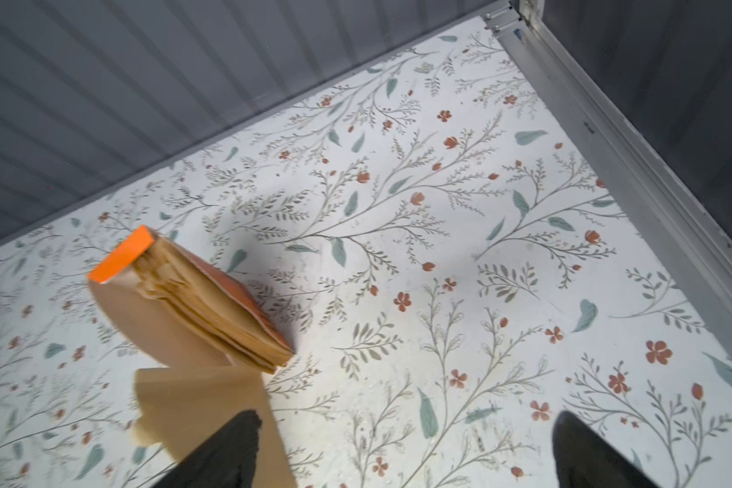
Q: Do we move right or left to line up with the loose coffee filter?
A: Confirmed: left.
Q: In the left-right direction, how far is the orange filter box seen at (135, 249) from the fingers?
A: Just about 20.7 centimetres left.
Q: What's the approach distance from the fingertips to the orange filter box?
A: Close to 14.8 centimetres.
